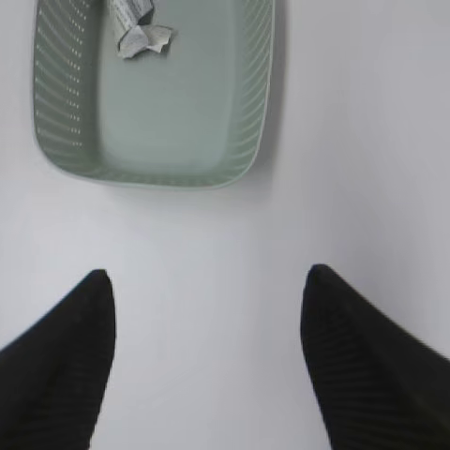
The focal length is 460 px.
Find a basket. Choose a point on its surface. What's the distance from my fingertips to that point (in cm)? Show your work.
Where the fingertips would meet: at (209, 304), depth ≈ 12.1 cm
Basket: at (245, 141), depth ≈ 33.9 cm
Forward = object depth - fingertip depth = 33.9 - 12.1 = 21.8 cm
Right of the fingertips ≈ 2.4 cm
Down from the fingertips ≈ -7.5 cm
Total distance = √(forward² + right² + down²) = √(21.8² + 2.4² + (-7.5)²) = 23.2 cm
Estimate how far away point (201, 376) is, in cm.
37.1
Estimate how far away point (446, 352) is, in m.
0.38
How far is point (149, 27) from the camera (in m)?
0.36
